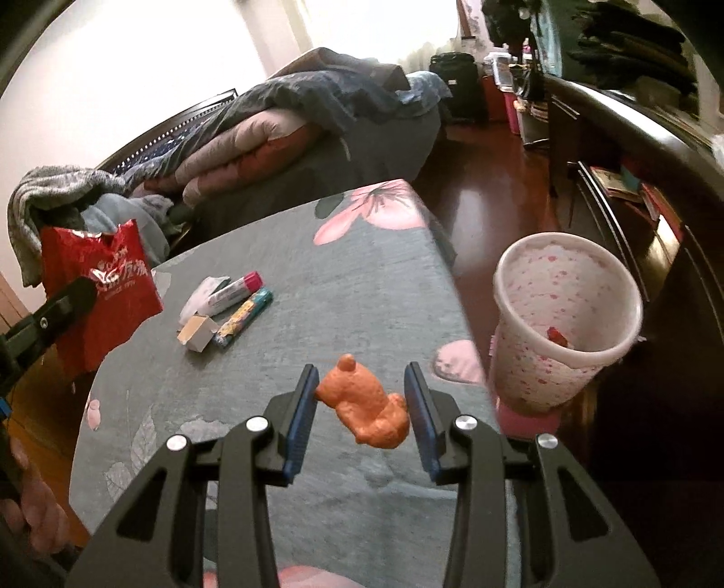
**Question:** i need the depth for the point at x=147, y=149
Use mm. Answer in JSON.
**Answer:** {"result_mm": 1527}

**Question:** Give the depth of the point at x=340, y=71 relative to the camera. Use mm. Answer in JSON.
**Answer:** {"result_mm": 566}

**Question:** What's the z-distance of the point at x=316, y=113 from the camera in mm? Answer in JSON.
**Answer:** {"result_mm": 504}

